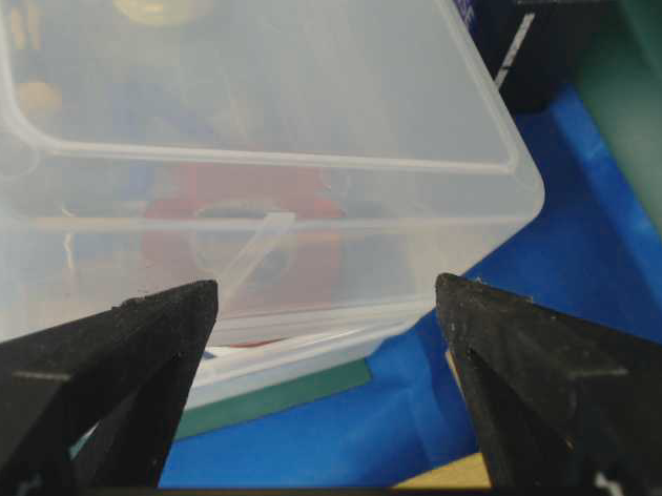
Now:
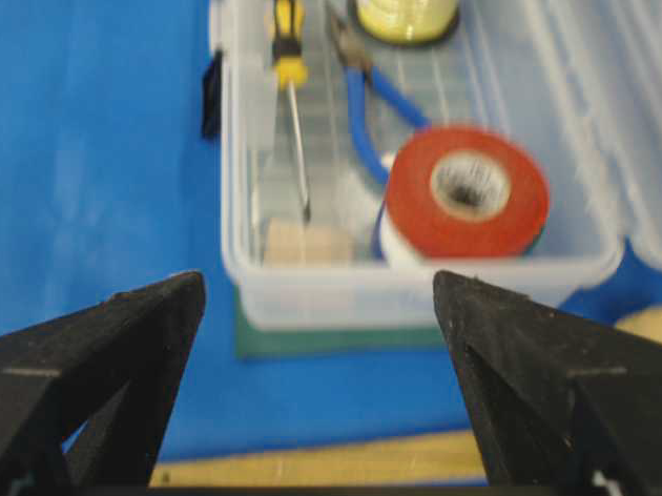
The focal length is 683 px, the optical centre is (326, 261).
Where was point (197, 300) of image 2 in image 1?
on the gripper
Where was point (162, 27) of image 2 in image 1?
out of view
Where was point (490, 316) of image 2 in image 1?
on the gripper
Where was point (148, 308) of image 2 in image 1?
on the gripper
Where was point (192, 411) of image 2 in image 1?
out of view
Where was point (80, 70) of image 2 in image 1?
out of view
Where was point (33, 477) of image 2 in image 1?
on the gripper
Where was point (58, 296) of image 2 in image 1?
out of view
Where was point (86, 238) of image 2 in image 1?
out of view
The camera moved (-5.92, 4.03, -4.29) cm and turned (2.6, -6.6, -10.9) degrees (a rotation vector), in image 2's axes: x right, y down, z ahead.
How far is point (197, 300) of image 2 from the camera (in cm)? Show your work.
In image 1: it moves with the camera, so can't triangulate
Depth by eye: about 14.9 cm
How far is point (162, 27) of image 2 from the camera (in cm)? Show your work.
In image 1: out of view, so can't triangulate
Depth by eye: about 46.1 cm
